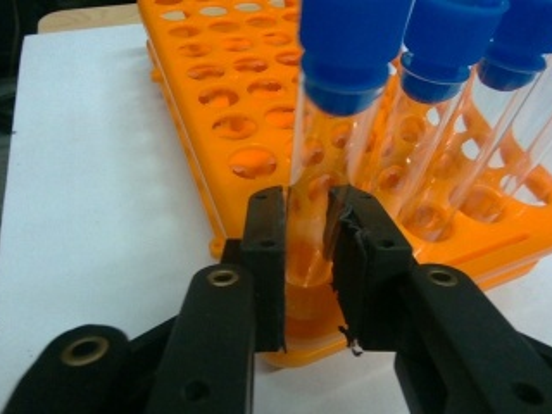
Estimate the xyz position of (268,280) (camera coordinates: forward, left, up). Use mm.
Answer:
(77, 2, -15)

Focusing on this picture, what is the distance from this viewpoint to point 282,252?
0.247 feet

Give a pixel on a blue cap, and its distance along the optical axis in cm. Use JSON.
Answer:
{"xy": [344, 59], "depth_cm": 5.6}

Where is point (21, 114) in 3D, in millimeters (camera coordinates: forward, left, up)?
(228, 157, 57)

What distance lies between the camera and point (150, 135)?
0.727 ft

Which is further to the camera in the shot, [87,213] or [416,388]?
[87,213]

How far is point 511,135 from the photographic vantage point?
110 mm

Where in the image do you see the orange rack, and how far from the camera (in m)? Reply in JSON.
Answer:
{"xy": [254, 95], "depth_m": 0.172}

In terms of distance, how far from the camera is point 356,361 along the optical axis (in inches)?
5.56

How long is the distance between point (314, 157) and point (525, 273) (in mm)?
136

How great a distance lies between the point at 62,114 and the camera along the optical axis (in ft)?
0.756

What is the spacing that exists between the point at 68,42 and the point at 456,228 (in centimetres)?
30.8

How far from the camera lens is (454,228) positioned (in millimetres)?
124

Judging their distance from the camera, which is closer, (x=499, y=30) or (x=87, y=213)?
(x=499, y=30)

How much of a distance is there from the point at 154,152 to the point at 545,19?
7.31 inches

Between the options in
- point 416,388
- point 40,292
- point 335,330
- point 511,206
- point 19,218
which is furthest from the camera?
point 19,218

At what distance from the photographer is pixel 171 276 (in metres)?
0.161

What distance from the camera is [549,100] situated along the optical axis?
0.098m

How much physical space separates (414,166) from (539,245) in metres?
0.066
